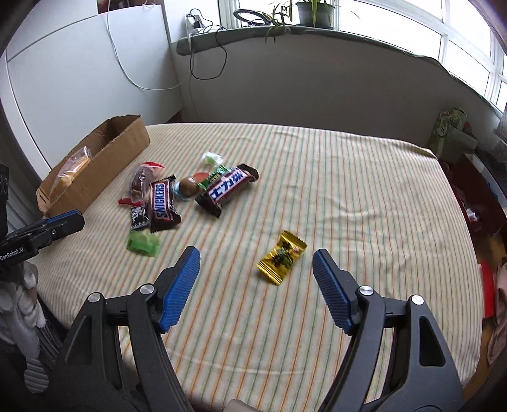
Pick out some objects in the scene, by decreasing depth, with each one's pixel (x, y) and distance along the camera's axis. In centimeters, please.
- cardboard box: [115, 143], 25.9 cm
- red clear snack packet: [138, 190], 24.3 cm
- round brown candy: [188, 187], 23.8 cm
- brown chocolate bar: [219, 193], 22.0 cm
- black candy packet: [140, 218], 21.6 cm
- brown chocolate bar: [164, 216], 21.1 cm
- green candy wrapper: [148, 244], 19.4 cm
- yellow candy packet: [276, 264], 17.1 cm

